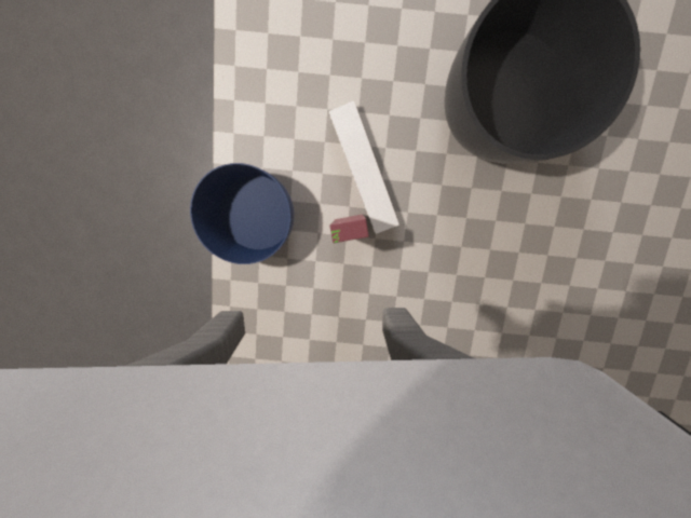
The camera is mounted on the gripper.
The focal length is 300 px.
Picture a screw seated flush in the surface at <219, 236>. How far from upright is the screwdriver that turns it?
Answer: Roughly 79°
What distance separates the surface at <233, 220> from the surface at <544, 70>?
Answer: Roughly 40.1 centimeters
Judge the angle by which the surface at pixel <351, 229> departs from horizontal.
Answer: Roughly 0°
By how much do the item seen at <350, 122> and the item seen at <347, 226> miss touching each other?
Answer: Roughly 0.6 centimeters
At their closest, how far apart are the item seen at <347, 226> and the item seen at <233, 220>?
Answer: Roughly 4.5 centimeters
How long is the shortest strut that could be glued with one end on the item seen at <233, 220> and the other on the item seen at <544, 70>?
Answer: Roughly 19.2 centimeters
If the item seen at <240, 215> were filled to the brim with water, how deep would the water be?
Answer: Roughly 5.4 centimeters
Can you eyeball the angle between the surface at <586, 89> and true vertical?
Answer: Roughly 8°
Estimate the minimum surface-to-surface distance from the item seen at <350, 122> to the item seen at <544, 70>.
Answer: Roughly 9.0 centimeters
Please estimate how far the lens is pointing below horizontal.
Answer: Roughly 79°
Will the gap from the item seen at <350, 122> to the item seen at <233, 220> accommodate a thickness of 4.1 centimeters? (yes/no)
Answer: Yes
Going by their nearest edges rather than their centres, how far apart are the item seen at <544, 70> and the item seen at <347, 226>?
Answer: Roughly 13.2 centimeters
